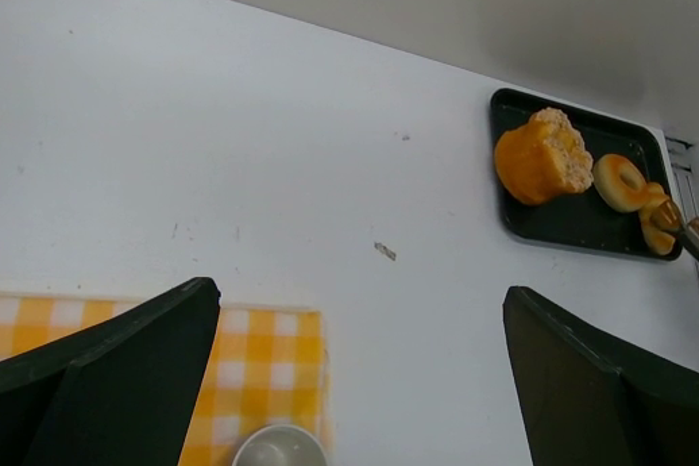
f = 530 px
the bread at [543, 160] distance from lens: 68cm.
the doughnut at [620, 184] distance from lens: 82cm.
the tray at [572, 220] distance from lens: 79cm.
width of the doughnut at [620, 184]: 10cm.
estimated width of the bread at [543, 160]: 13cm.
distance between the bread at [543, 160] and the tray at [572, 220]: 15cm.
